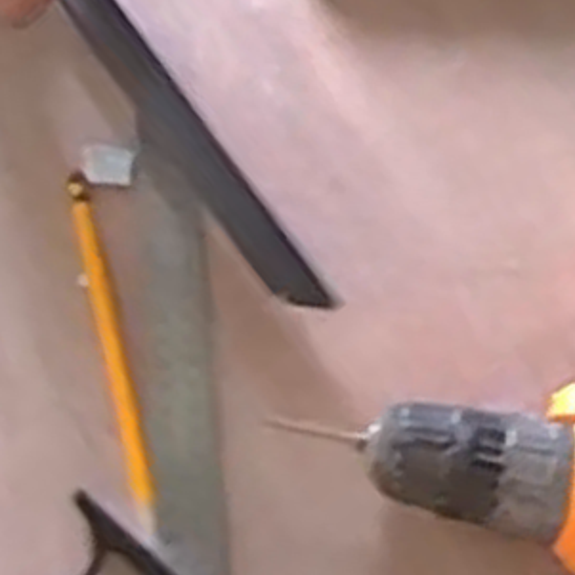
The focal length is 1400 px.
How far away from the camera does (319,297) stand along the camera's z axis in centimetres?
57.4

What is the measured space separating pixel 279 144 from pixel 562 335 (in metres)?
0.14

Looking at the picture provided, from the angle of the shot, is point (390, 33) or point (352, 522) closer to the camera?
point (352, 522)

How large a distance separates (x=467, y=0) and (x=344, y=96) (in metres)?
0.08

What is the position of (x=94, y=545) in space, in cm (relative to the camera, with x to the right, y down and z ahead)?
(-7.3, 9.8, 53.6)

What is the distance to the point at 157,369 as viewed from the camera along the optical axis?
1.869ft

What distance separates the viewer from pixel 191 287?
58.7 cm

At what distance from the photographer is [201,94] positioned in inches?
24.41

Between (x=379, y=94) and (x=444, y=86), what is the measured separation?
30 mm

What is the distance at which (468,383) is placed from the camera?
1.883 feet

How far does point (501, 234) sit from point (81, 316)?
18.3 centimetres

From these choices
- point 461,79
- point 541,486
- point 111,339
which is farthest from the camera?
point 461,79

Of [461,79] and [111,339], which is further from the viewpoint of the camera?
[461,79]

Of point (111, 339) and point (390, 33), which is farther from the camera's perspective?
point (390, 33)

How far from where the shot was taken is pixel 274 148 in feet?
2.01

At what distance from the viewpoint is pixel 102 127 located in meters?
0.61

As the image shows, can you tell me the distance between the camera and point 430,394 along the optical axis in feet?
1.87

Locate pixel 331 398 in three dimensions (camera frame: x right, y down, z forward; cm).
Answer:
(1.7, 4.4, 56.9)

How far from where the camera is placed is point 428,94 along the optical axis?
0.63 meters

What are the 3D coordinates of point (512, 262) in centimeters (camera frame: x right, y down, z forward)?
(9.6, -1.1, 60.3)

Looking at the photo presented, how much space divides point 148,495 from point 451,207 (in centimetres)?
18.2

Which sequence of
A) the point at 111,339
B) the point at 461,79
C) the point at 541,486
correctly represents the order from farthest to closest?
the point at 461,79, the point at 111,339, the point at 541,486

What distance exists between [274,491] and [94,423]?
76 mm
